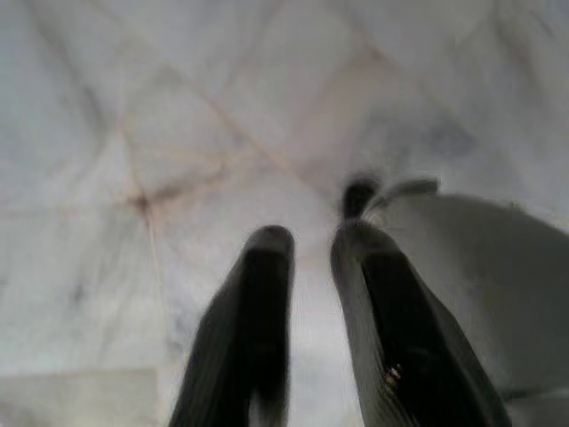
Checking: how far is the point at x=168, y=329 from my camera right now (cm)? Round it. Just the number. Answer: 67
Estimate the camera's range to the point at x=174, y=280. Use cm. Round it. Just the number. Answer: 67
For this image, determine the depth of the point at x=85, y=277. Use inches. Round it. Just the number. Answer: 26
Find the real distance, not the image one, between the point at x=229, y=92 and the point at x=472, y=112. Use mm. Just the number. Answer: 415
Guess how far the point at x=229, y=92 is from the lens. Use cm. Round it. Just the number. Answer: 63
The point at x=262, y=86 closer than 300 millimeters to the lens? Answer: No
